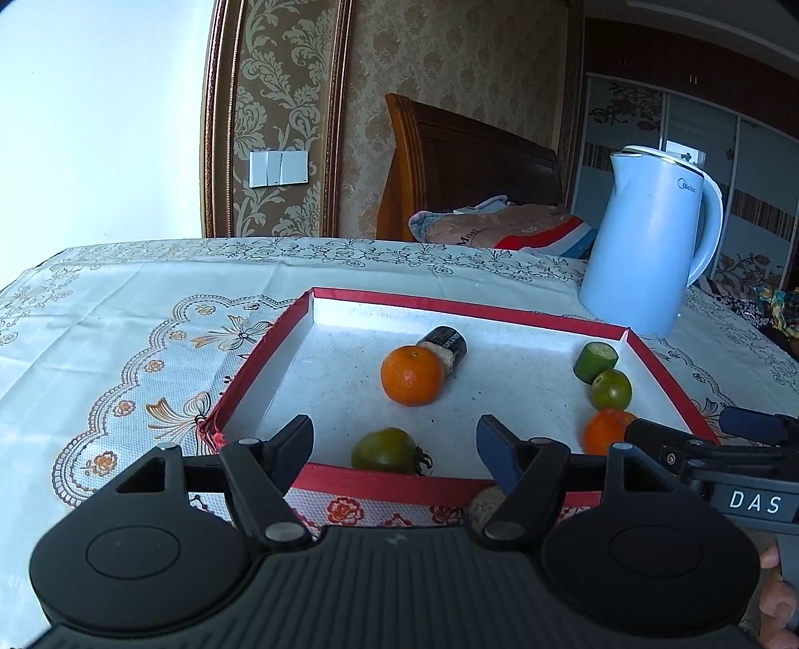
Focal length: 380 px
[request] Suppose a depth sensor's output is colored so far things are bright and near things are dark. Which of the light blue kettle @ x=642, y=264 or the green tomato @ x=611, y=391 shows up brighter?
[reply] The light blue kettle.
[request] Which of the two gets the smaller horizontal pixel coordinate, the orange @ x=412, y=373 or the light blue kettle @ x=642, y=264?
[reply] The orange.
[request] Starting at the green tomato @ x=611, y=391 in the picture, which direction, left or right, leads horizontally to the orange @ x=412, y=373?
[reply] Left.
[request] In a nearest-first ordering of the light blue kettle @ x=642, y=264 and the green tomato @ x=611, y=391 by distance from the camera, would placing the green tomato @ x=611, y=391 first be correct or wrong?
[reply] Correct.
